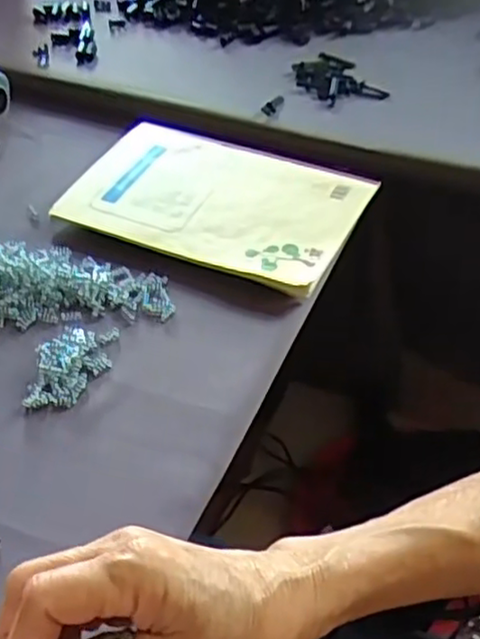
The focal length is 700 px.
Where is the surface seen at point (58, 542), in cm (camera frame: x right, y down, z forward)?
(-9.4, 11.6, 34.5)

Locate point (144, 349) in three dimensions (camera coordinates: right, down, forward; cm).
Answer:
(-6.1, 2.0, 44.6)

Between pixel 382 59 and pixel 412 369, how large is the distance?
32.9 cm

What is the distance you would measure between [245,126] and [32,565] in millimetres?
433

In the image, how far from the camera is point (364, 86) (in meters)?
0.644

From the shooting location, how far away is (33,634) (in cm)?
23.2

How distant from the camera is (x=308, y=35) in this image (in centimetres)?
72.7

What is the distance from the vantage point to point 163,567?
0.800 ft

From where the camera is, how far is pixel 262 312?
1.550 feet

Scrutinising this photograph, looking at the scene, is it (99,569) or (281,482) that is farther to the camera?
(281,482)

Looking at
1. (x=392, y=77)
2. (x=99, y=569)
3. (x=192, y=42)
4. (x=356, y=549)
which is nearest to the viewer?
(x=99, y=569)

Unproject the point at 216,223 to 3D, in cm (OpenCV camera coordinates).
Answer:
(-1.8, -6.7, 51.8)

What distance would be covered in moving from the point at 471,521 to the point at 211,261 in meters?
0.256

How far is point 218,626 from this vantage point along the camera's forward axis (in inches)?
9.58

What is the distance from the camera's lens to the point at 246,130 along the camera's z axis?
603 millimetres

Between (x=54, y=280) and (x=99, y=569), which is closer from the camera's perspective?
(x=99, y=569)

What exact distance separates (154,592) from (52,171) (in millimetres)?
464

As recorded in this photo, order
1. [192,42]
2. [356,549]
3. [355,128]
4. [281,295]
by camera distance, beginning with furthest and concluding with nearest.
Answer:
[192,42], [355,128], [281,295], [356,549]

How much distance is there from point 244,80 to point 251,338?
1.087 ft

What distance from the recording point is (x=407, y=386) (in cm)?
83.7

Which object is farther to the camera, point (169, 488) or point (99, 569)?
point (169, 488)

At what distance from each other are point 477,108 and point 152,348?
1.163 feet

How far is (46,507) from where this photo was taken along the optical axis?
35.9cm
